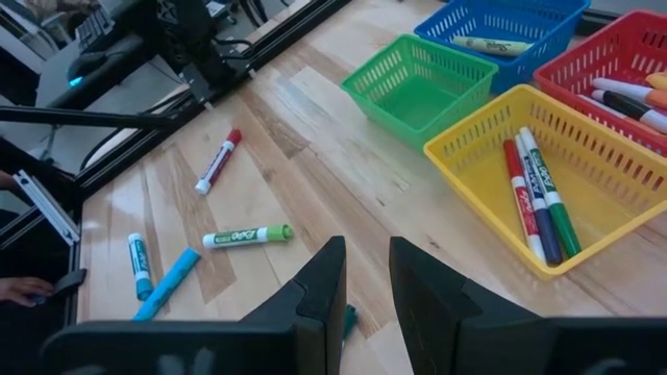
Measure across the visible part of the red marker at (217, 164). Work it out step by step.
True size ≈ 11.9 cm
Endpoints: (199, 193), (239, 131)
Size in the image = sqrt((239 - 199)^2 + (193 - 131)^2) = 74 px
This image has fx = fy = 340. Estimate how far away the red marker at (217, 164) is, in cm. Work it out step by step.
Depth = focal length * true size / size in the image = 340 * 11.9 / 74 = 54.7 cm
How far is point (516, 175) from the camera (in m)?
0.309
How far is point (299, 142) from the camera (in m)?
0.485
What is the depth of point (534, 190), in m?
0.293
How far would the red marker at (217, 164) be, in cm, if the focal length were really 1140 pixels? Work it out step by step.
Depth = focal length * true size / size in the image = 1140 * 11.9 / 74 = 183.3 cm
